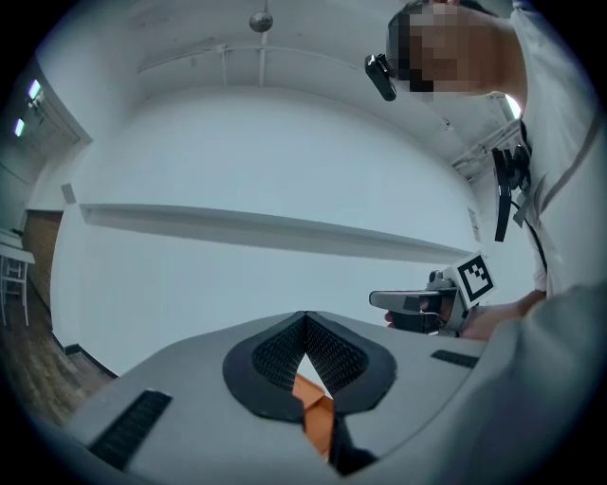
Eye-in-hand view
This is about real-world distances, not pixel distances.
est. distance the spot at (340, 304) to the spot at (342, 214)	0.610 metres
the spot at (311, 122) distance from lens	1.023 metres
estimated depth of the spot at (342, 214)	0.870 metres
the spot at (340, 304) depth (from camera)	0.929 metres
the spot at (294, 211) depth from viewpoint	0.810 metres
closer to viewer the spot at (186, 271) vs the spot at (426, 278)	the spot at (186, 271)
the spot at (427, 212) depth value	1.080 metres
